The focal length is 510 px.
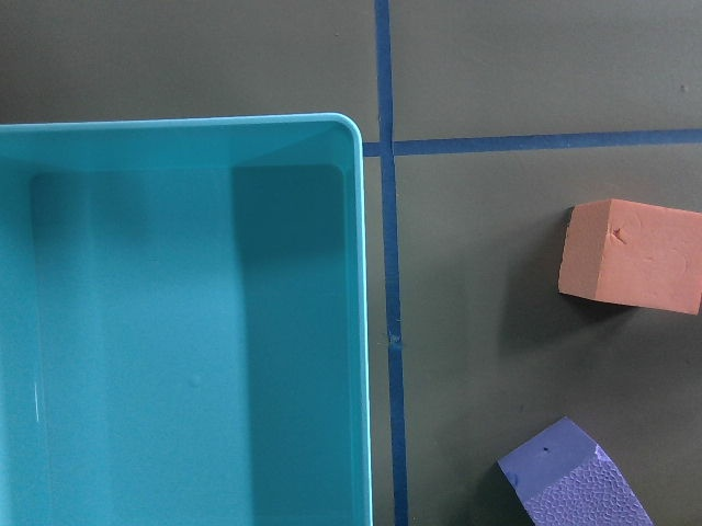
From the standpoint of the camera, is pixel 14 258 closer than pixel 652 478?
Yes

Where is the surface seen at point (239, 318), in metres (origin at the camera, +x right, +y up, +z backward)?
(-0.079, -0.037, -0.361)

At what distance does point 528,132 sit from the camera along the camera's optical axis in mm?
354

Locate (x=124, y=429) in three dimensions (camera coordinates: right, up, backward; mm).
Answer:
(-163, -117, -366)

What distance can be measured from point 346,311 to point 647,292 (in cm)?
19.0

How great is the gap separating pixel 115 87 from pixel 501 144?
270 millimetres

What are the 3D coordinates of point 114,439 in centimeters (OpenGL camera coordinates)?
(-17.0, -12.5, -36.6)

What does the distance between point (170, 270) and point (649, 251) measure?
309 mm

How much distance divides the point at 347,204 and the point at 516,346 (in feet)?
0.515

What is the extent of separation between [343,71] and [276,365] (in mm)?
211

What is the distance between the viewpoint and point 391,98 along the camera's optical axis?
1.156 feet

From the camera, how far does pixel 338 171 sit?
35.3cm

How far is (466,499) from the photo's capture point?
370mm

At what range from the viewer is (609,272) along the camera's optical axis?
0.302 metres

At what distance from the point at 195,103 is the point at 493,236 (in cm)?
22.6

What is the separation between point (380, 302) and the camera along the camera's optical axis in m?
0.362

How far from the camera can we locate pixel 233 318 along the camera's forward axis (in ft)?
1.183

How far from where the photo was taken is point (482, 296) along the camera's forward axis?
1.185 feet

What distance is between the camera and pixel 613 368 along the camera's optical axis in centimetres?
36.4
